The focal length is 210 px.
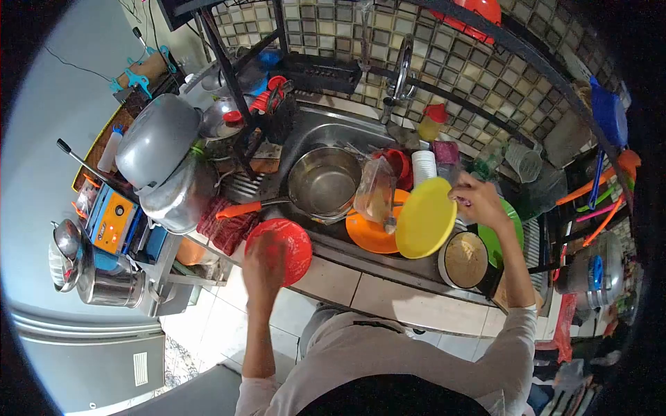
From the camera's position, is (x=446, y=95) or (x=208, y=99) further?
(x=208, y=99)

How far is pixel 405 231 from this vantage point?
18.58 inches

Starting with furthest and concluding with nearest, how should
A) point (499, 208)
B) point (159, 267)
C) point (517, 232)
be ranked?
1. point (159, 267)
2. point (517, 232)
3. point (499, 208)

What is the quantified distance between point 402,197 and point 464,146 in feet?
1.089

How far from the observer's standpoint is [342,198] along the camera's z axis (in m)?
0.660

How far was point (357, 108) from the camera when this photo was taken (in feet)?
2.123

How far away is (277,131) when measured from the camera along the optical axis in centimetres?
59.0

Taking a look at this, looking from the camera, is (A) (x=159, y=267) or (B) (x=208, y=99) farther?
(A) (x=159, y=267)

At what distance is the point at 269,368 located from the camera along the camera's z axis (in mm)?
325

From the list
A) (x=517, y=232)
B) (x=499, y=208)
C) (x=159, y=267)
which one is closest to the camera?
(x=499, y=208)

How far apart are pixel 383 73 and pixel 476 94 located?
278 mm

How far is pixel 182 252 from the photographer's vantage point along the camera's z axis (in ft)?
3.349

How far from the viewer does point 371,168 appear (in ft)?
1.823

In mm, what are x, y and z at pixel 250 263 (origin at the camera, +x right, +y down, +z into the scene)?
(-116, 76, 316)

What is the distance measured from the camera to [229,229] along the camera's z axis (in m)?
0.509

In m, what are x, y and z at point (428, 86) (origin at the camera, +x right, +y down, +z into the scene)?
(0.299, -0.368, 0.481)

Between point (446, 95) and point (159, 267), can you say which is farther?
point (159, 267)

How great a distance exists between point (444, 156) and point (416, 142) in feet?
0.333

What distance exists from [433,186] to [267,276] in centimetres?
41.2

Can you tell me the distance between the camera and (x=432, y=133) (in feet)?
1.878

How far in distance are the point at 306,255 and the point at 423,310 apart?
0.319 m

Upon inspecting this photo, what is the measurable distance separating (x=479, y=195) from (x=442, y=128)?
408mm

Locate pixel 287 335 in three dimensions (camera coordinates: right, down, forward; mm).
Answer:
(-243, 781, 1206)
